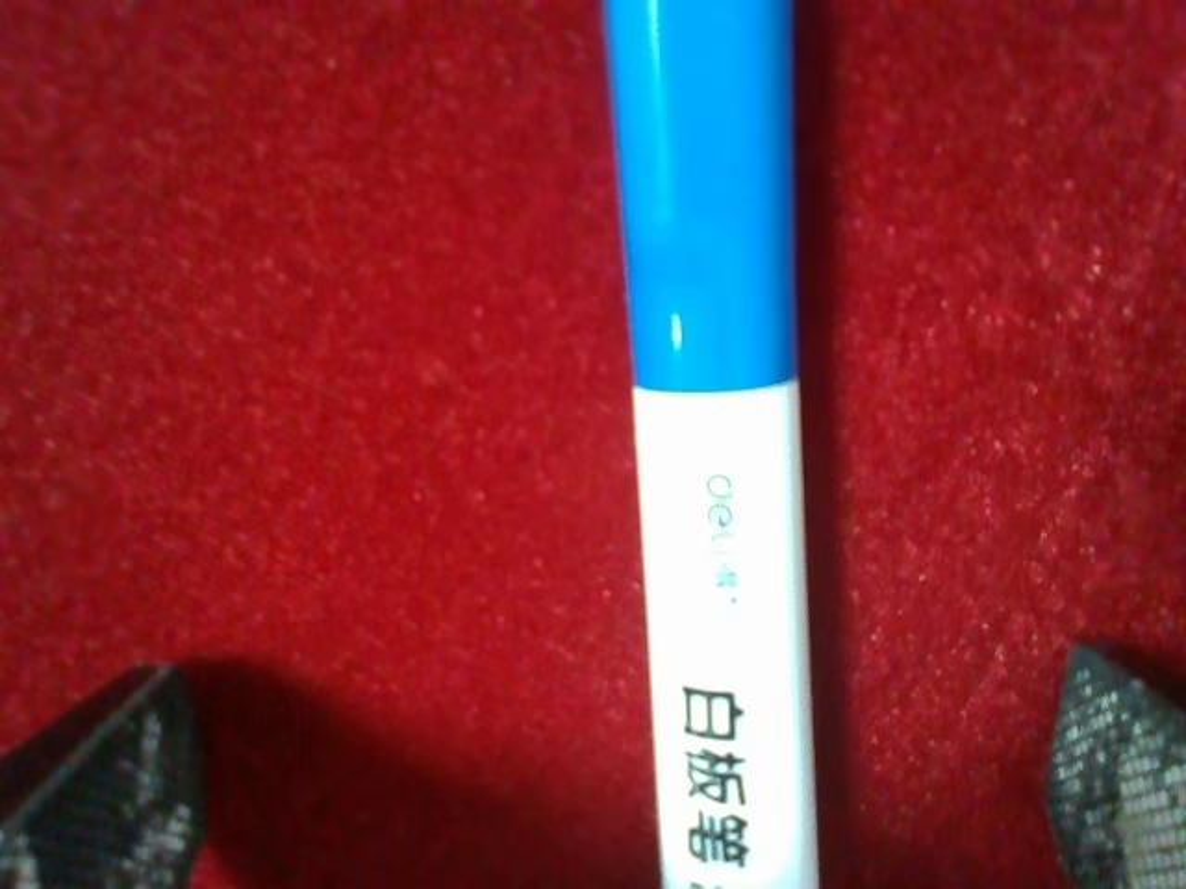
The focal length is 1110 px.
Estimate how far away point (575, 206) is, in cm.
11.5
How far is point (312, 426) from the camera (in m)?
0.120
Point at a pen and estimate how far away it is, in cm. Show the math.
Pixel: (701, 110)
Edge pixels: (636, 446), (799, 441)
Size in the image = √((799 − 636)² + (446 − 441)²) = 163 px
Real size ≈ 1.5 cm
Depth = focal length × real size ÷ size in the image = 1110 × 1.5 ÷ 163 = 10.2 cm
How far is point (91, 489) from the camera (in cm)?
12.2
